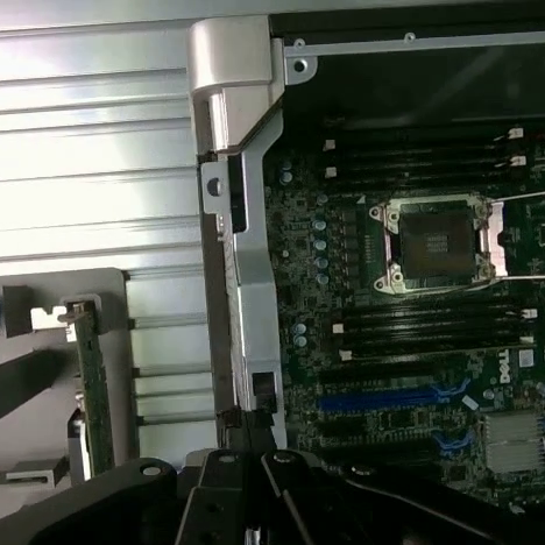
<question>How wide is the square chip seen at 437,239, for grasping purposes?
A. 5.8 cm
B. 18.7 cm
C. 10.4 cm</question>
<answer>A</answer>
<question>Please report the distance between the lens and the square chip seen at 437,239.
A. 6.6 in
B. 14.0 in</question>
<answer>B</answer>
